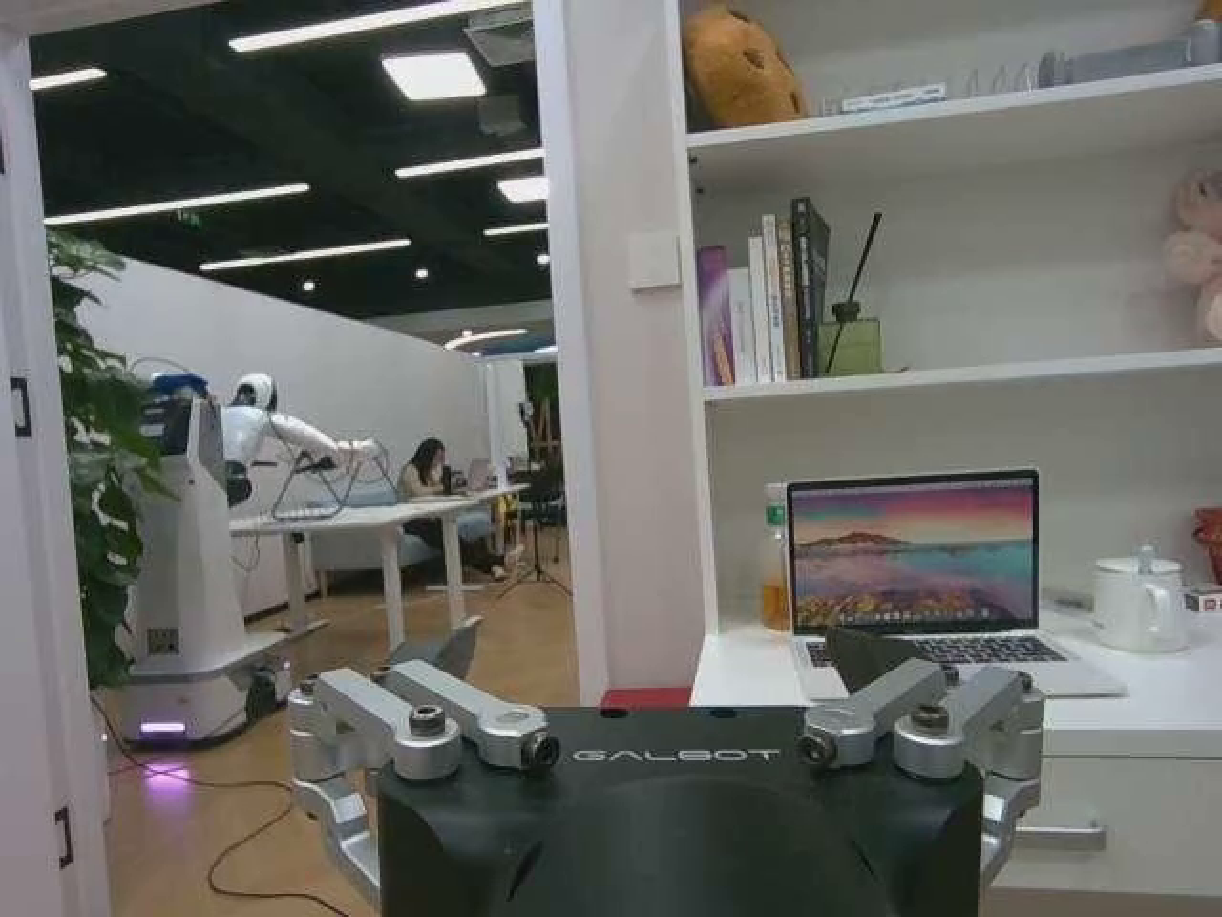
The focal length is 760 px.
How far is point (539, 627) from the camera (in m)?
4.21
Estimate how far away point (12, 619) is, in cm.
148.6
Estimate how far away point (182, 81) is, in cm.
449.3
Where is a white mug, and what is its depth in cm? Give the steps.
Location: (1138, 591)
Opposite edges: (1141, 549), (1141, 652)
Apparent size = 652 - 549 = 103 px
True size ≈ 11.9 cm
Distance = focal length * true size / apparent size = 760 * 11.9 / 103 = 87.8 cm
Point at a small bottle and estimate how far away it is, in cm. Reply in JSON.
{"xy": [774, 602], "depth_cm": 106.8}
